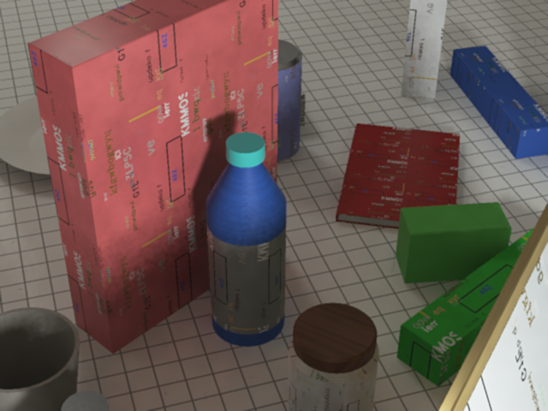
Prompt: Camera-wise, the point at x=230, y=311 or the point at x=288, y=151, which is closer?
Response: The point at x=230, y=311 is nearer.

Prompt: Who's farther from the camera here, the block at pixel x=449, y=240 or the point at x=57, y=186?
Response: Probably the block at pixel x=449, y=240.

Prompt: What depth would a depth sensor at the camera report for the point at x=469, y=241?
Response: I'd estimate 84.3 cm.

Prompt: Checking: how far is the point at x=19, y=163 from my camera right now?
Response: Roughly 99.1 cm.

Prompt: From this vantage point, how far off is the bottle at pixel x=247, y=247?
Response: Depth: 73.5 cm.

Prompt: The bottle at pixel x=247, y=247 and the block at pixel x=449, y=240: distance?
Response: About 20.9 cm apart.

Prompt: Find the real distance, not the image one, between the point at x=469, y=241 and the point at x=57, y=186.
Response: About 36.9 cm apart.

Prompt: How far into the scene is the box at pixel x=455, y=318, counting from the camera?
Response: The depth is 77.4 cm.

